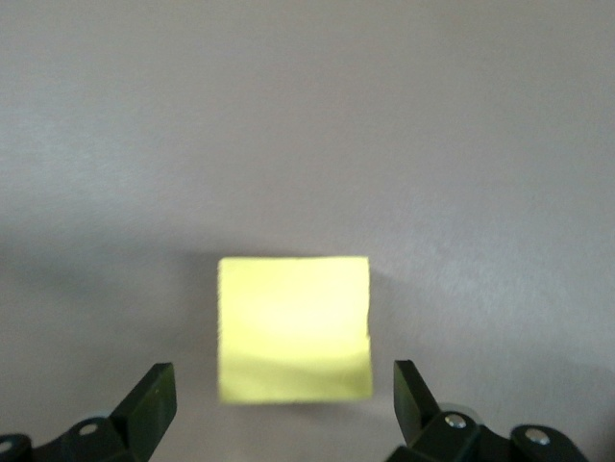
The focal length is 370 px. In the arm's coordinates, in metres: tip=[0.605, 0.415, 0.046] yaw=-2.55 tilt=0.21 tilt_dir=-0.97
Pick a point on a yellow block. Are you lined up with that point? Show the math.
Yellow block: pixel (293, 341)
Where the gripper would land: (285, 368)
Gap right in the picture: about 0.004 m
Gap up in the picture: about 0.014 m
Picture right, in the arm's axes = (cos(yaw), sin(yaw)) = (cos(-2.55), sin(-2.55)) = (-0.830, -0.558)
Picture up, in the arm's axes = (-sin(yaw), cos(yaw)) = (0.558, -0.830)
Move = gap right * picture right + gap up * picture up = 0.004 * (-0.830, -0.558) + 0.014 * (0.558, -0.830) = (0.004, -0.014) m
Target = tip + move = (0.605, 0.415) + (0.004, -0.014) = (0.609, 0.401) m
Distance to move = sqrt(0.004^2 + (-0.014)^2) = 0.015 m
Lined up (within 0.02 m)? 0.015 < 0.02, so yes
